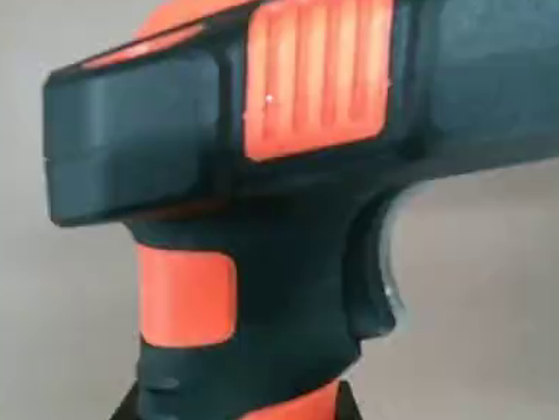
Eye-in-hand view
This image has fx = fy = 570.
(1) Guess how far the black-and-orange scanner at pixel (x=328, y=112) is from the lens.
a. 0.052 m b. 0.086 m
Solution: b
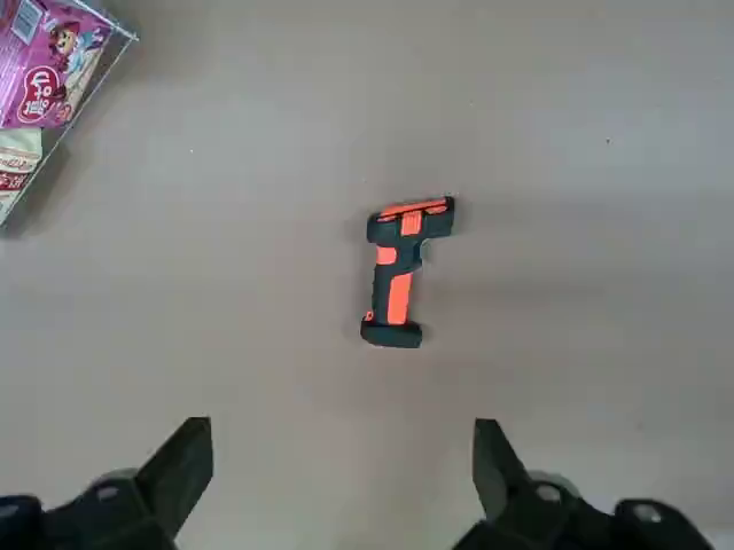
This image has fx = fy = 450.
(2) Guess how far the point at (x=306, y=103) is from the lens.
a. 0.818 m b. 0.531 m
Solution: b
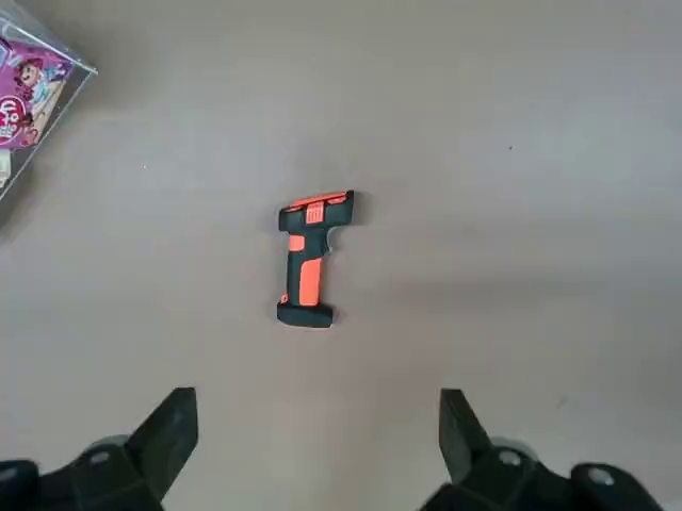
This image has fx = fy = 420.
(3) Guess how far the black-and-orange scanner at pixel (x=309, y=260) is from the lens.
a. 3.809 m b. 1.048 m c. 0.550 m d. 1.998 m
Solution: c
